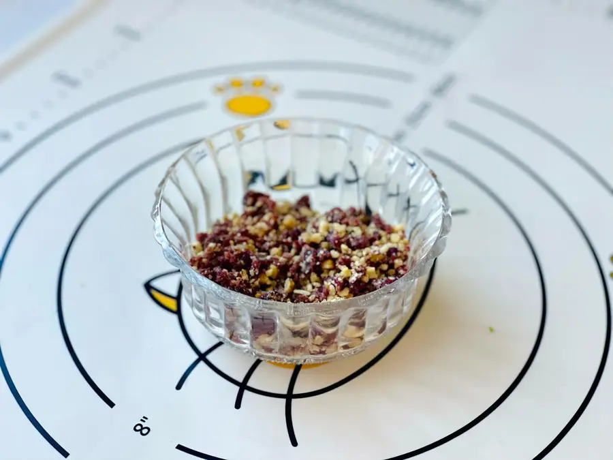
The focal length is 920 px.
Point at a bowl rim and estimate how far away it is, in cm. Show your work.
Location: (300, 306)
Edge pixels: (155, 230), (445, 236)
Size in the image = sqrt((445 - 155)**2 + (236 - 230)**2) = 290 px
Real size ~ 10.4 cm
Depth = focal length * real size / size in the image = 920 * 10.4 / 290 = 33.0 cm
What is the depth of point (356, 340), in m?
0.335
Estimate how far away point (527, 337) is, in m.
0.357
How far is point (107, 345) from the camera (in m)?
0.351
